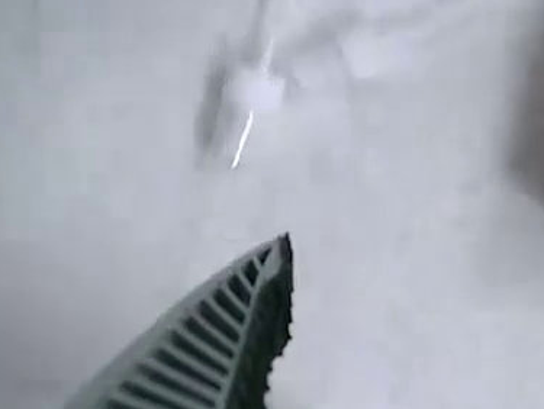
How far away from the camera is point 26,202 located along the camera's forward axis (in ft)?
0.95

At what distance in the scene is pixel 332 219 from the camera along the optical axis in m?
0.28

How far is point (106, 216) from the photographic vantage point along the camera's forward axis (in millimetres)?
286

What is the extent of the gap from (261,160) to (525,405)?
154 millimetres

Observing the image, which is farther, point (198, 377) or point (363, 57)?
point (363, 57)

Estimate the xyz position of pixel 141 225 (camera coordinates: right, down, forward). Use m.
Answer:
(-0.054, 0.008, 0.285)

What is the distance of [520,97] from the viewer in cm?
26.7

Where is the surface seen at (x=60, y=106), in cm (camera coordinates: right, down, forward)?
(-8.8, -4.1, 28.3)

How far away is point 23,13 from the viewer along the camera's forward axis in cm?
28.2

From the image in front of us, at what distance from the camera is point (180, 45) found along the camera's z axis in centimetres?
27.7

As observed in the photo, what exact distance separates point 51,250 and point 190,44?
104 mm

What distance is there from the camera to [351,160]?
275 millimetres

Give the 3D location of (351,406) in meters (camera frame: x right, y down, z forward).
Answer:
(0.035, 0.086, 0.287)

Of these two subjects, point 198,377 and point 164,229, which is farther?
point 164,229

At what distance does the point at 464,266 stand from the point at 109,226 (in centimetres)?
15.1

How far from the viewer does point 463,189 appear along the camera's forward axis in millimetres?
272

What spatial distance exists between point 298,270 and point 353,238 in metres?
0.03

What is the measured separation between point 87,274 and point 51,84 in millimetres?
81

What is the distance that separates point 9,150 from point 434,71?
18.1cm

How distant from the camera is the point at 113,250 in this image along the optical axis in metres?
0.29
